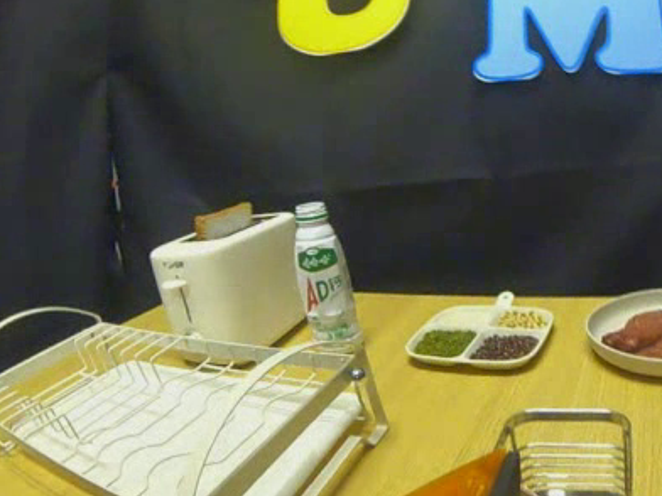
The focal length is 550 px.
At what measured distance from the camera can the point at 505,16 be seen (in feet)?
2.546

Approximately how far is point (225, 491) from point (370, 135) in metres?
0.730

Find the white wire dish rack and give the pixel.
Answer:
[162,419]

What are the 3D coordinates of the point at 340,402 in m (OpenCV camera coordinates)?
(-0.001, 0.154, 0.485)

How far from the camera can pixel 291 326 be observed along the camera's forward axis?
749 mm

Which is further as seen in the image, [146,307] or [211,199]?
[146,307]

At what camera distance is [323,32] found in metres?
0.910

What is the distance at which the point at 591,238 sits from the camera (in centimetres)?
80.2

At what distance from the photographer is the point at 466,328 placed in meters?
0.643

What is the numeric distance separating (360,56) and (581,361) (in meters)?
0.663

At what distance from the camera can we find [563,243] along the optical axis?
824mm

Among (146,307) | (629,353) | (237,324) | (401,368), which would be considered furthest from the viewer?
(146,307)

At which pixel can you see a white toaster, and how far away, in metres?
[228, 284], 0.645 metres

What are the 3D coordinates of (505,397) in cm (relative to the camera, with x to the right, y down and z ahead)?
(15.5, 16.3, 48.7)

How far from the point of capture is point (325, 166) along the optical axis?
95.8cm

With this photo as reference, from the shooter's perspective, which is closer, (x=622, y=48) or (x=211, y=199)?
(x=622, y=48)

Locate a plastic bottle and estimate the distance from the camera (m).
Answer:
(325,274), 0.639 m

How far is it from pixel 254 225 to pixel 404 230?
11.31 inches

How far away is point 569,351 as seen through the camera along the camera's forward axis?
542 millimetres

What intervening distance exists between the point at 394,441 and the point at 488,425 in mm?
84
